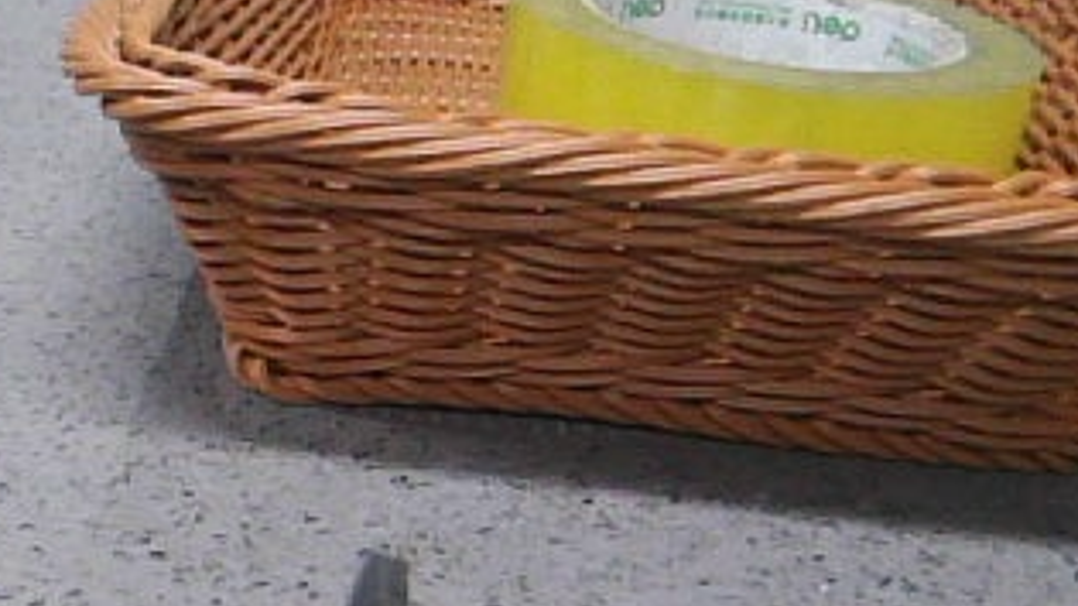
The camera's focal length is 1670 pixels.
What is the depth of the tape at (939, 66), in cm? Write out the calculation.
Physical size ≈ 10.3 cm
Edge pixels: (509, 28), (1033, 82)
Apparent size = √((1033 - 509)² + (82 - 28)²) = 527 px
Depth = focal length · physical size / apparent size = 1670 · 10.3 / 527 = 32.6 cm
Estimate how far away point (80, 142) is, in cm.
44.3
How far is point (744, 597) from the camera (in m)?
0.275
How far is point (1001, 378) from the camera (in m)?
0.298
